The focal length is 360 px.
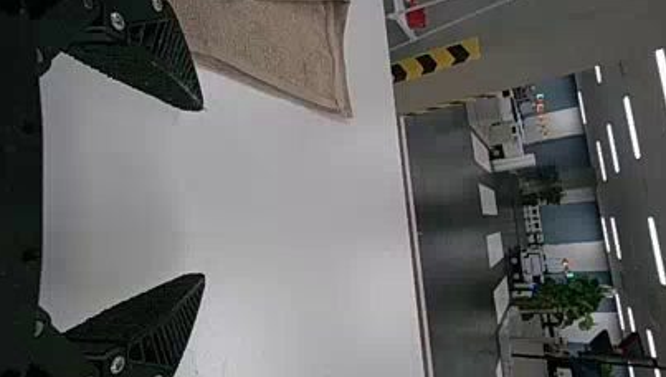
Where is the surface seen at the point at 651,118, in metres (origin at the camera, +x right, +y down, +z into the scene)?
(5.204, -1.147, 5.665)

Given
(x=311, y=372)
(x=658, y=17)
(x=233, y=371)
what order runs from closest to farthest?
(x=233, y=371), (x=311, y=372), (x=658, y=17)

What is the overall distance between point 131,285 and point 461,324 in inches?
170.07

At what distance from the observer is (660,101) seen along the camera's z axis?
17.038ft

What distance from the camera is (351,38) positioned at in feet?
1.62

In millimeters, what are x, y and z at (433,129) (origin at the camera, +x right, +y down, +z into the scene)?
(1169, -679, 4122)

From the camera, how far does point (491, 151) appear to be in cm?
844.4

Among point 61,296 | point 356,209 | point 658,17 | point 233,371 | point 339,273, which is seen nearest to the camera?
point 61,296

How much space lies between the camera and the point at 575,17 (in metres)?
1.74

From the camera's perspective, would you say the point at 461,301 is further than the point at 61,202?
Yes

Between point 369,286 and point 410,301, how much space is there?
0.14 meters

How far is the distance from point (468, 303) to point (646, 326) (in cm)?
689.0

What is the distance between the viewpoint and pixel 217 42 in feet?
0.90

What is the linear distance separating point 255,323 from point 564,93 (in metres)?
14.59

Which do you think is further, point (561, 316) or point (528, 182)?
point (528, 182)

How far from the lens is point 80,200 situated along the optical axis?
187 millimetres

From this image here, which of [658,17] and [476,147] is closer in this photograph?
[658,17]

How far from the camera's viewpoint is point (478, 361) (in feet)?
14.33

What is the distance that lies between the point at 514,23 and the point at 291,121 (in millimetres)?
1995

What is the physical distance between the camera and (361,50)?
516mm

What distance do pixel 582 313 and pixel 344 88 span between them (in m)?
8.89

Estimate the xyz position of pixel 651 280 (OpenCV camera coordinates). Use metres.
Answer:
(6.515, 1.873, 7.078)

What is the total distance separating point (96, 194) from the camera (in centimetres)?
19.4
